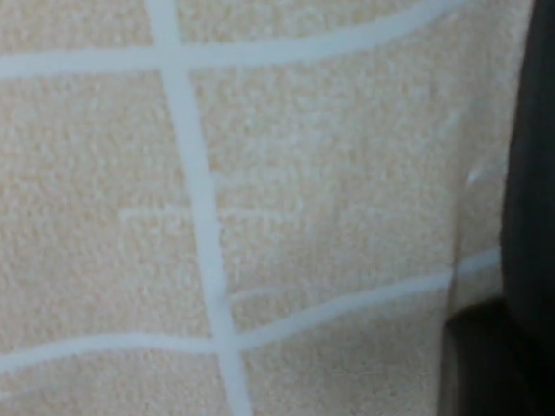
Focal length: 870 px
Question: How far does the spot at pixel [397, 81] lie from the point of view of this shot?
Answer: around 92 millimetres

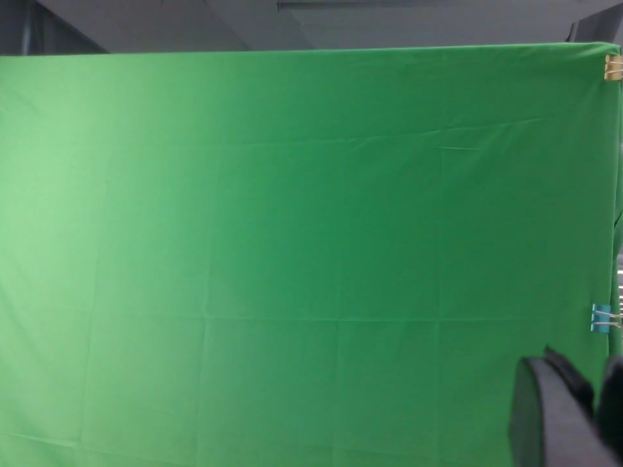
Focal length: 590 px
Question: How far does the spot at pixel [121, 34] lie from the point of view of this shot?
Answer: around 3091 millimetres

